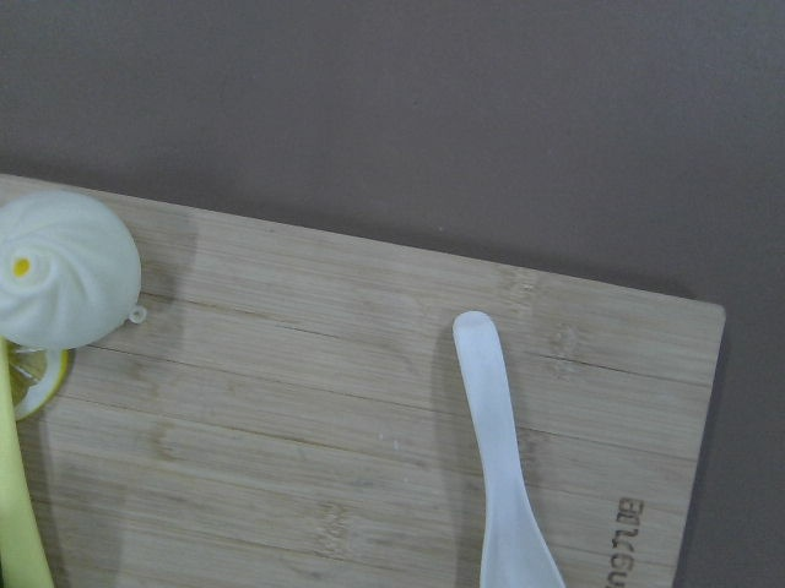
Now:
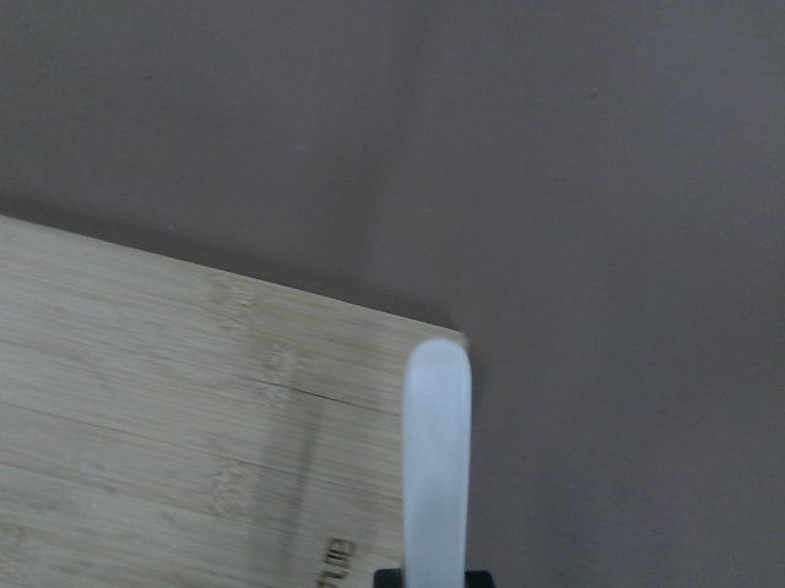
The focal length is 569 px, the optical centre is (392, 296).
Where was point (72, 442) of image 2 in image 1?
[384, 423]
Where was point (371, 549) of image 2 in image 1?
[656, 506]
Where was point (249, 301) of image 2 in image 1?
[533, 287]
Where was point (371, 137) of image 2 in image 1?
[612, 143]
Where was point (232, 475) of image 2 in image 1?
[528, 444]
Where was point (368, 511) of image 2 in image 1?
[652, 469]
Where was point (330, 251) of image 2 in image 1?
[584, 243]
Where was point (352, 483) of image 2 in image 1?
[635, 444]
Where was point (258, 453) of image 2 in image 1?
[549, 422]
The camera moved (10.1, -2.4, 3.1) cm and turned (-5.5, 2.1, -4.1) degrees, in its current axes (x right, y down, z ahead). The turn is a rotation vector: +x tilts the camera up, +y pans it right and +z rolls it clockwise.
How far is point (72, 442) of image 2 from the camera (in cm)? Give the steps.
Same point in image 1: (384, 423)
Lens distortion: small
With the camera's turn undone = (384, 423) rotated by (5.5, -2.1, 4.1) degrees = (356, 365)
Parallax in x = 356 - 72 = 284 px
Pixels from centre = 356 - 392 = -36 px
Depth = (focal length × move right - pixels from centre × move ahead) / parallax = (569 × 10.1 - (-36) × 3.1) / 284 = (5746.9 - (-111.6)) / 284 = 5858.5 / 284 = 20.6 cm
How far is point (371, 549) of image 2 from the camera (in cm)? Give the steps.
Same point in image 1: (656, 506)
Lens distortion: small
With the camera's turn undone = (656, 506) rotated by (5.5, -2.1, 4.1) degrees = (610, 460)
Parallax in x = 610 - 371 = 239 px
Pixels from centre = 610 - 392 = 218 px
Depth = (focal length × move right - pixels from centre × move ahead) / parallax = (569 × 10.1 - 218 × 3.1) / 239 = (5746.9 - 675.8) / 239 = 5071.1 / 239 = 21.2 cm
